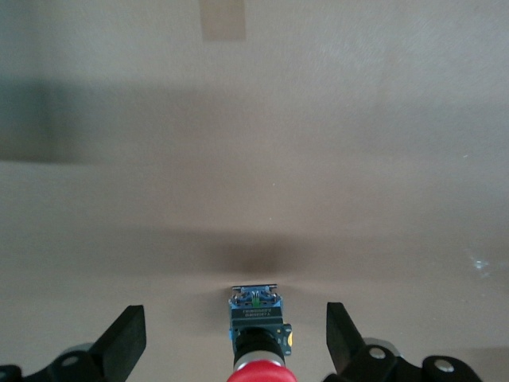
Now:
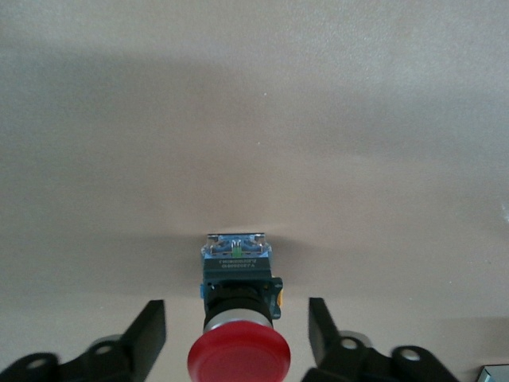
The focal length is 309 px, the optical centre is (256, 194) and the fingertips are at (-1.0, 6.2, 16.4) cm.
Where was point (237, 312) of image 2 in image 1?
[258, 354]
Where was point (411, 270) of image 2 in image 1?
[400, 309]
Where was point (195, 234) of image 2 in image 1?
[222, 286]
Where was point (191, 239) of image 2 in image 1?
[219, 291]
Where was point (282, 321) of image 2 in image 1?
[292, 358]
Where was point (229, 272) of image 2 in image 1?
[251, 320]
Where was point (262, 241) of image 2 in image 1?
[275, 291]
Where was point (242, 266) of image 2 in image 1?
[261, 314]
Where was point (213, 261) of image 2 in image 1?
[238, 311]
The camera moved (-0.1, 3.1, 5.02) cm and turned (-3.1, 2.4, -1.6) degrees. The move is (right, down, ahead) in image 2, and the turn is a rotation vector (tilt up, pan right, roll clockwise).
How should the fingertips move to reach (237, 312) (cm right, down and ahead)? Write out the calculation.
Match in image 1: (258, 354)
Lens distortion: small
Corrected for the turn = (258, 354) rotated by (3.1, -2.4, 1.6) degrees = (241, 333)
Shift in y = 333 - 312 = 21 px
Pixels from centre = 333 - 194 = 139 px
Depth = (focal length * move down - pixels from centre * move ahead) / shift = (309 * 3.1 - 139 * 5.02) / 21 = (957.9 - 697.78) / 21 = 260.12 / 21 = 12.4 cm
Right of the camera = (x - centre x) * depth / focal length = (237 - 256) * 12.4 / 309 = -0.8 cm
Down from the camera = (y - centre y) * depth / focal length = (312 - 194) * 12.4 / 309 = 4.7 cm
From the fingertips = (right, down, depth) - fingertips = (-0.8, 4.7, 12.4) - (-1.0, 6.2, 16.4) = (0.2, -1.5, -4.0) cm
Would closing now pinch that exact spot? maybe
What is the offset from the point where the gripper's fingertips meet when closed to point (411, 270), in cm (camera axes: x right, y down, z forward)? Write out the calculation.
Match in image 1: (400, 309)
Lens distortion: small
Corrected for the turn = (400, 309) rotated by (3.1, -2.4, 1.6) degrees = (379, 292)
Shift in x = 379 - 411 = -32 px
Pixels from centre = 379 - 256 = 123 px
Depth = (focal length * move right - pixels from centre * move ahead) / shift = (309 * (-0.1) - 123 * 5.02) / (-32) = (-30.9 - 617.46) / (-32) = -648.36 / (-32) = 20.3 cm
Right of the camera = (x - centre x) * depth / focal length = (411 - 256) * 20.3 / 309 = 10.2 cm
Down from the camera = (y - centre y) * depth / focal length = (270 - 194) * 20.3 / 309 = 5.0 cm
From the fingertips = (right, down, depth) - fingertips = (10.2, 5.0, 20.3) - (-1.0, 6.2, 16.4) = (11.2, -1.2, 3.9) cm
Would closing now pinch that exact spot? no
